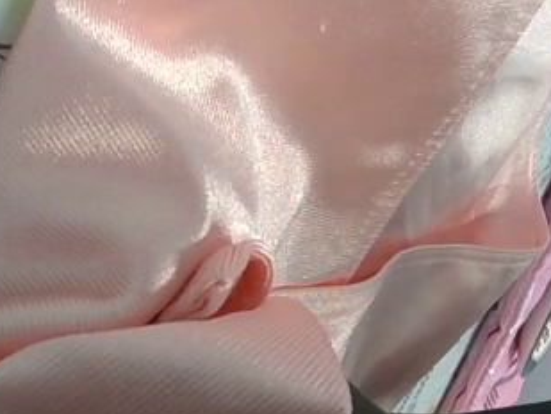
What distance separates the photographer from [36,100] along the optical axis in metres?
0.077

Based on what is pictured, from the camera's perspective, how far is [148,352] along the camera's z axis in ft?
0.251

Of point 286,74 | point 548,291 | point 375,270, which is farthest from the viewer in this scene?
point 548,291

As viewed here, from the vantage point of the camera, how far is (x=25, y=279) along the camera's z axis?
79mm

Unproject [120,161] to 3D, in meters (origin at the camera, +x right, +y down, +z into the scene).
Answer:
(-0.018, -0.005, 0.082)

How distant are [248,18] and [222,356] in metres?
0.045

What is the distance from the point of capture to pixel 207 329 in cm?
8.1

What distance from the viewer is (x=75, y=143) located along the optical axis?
7.9 cm

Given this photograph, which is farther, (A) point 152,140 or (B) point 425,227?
(B) point 425,227

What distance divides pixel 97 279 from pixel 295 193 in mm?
55

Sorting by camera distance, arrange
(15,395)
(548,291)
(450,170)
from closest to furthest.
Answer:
(15,395) < (450,170) < (548,291)

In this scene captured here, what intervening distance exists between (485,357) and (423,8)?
341mm

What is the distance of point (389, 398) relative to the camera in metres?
0.278

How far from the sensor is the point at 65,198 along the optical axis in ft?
0.260

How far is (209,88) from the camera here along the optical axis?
9.3 centimetres

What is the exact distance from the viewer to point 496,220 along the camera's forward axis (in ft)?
0.894

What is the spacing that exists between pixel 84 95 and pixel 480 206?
204mm

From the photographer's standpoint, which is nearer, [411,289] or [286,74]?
[286,74]

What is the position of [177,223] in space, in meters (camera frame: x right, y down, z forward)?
(-0.012, 0.002, 0.085)

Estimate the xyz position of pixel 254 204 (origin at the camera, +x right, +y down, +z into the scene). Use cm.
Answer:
(-0.3, 0.0, 10.4)

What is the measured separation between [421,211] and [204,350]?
0.482 ft

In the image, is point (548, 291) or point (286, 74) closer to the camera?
point (286, 74)
